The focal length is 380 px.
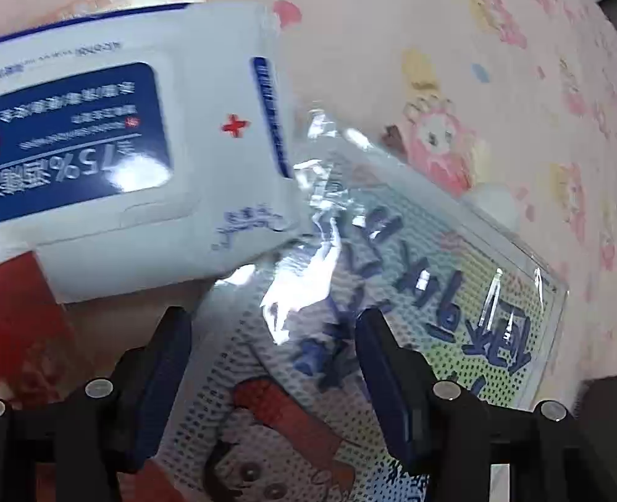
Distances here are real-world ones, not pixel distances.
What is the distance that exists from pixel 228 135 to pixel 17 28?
98 mm

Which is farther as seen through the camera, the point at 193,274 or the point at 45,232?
the point at 193,274

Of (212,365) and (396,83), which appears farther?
(396,83)

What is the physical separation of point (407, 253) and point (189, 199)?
0.084 meters

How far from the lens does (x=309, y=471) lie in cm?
12.6

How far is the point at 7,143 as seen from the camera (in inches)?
3.30

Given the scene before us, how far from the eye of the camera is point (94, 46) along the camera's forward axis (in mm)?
97

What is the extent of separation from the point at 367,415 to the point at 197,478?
6.6 centimetres

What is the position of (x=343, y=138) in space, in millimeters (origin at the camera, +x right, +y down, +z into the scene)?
(14, -43, 142)

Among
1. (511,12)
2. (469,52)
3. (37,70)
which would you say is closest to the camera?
(37,70)

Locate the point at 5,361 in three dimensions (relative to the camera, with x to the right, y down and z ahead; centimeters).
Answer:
(-8.2, 3.3, 7.7)

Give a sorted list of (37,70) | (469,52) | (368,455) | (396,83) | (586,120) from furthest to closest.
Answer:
(586,120) → (469,52) → (396,83) → (368,455) → (37,70)

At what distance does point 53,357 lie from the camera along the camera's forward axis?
0.281 ft

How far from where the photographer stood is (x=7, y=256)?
0.084m

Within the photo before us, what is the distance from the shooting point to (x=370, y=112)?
181 millimetres

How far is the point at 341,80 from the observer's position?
0.564 ft

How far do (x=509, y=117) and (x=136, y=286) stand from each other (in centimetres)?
28.4

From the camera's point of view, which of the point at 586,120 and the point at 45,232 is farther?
the point at 586,120

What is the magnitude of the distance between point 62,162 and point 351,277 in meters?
0.104

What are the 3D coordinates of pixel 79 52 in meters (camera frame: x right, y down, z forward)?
(-0.074, -0.064, 0.095)

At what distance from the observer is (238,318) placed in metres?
0.123

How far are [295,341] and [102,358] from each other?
67 millimetres

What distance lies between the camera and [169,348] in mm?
91
